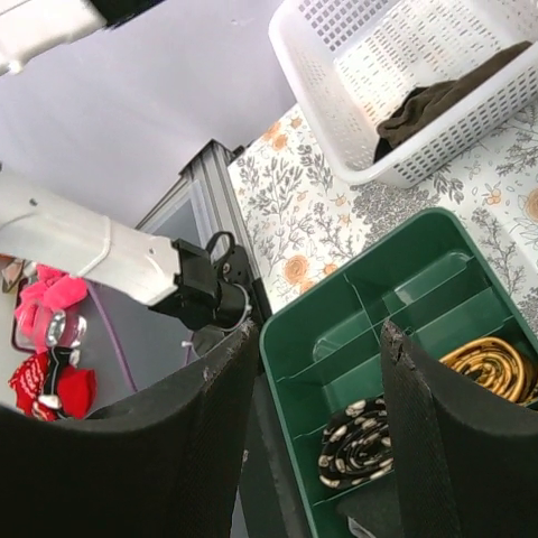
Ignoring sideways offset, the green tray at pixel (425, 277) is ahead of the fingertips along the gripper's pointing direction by 215 mm.
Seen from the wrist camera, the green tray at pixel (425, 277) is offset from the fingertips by 109 mm to the right.
